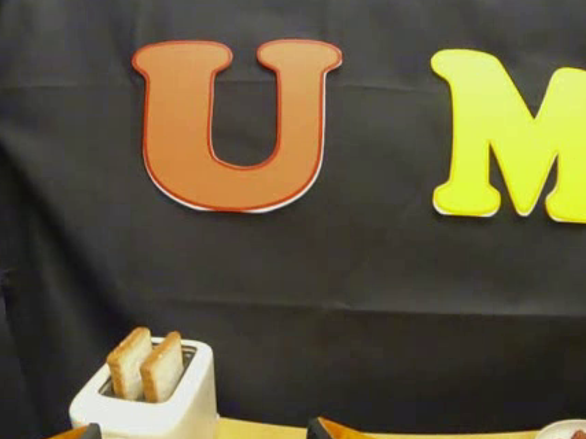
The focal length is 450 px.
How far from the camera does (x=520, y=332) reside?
61.5cm

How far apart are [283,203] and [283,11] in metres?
0.316

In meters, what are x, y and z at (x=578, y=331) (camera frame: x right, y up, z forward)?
(0.505, -0.203, 0.616)

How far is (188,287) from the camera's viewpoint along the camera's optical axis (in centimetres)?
60.6

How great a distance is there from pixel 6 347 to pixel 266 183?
1.719 ft

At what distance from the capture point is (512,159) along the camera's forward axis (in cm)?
58.3

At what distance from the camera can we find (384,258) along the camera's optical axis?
1.977ft

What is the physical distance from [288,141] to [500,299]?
412 millimetres

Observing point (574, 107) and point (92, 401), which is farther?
point (574, 107)

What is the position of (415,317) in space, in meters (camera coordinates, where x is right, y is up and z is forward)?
(0.183, -0.159, 0.612)

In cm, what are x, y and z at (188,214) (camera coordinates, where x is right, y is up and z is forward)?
(-14.4, 0.8, 59.4)

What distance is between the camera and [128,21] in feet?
1.864

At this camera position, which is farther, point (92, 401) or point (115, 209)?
point (115, 209)

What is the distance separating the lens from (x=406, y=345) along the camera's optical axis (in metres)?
0.618

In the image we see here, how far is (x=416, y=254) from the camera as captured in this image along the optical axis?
0.602 metres

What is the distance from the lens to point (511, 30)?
557 mm

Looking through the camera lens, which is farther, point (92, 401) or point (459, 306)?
point (459, 306)

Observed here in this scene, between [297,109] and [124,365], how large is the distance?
1.390 ft

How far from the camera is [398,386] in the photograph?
0.627 m

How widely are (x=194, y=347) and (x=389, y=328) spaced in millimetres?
288

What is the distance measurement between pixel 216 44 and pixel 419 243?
1.397ft
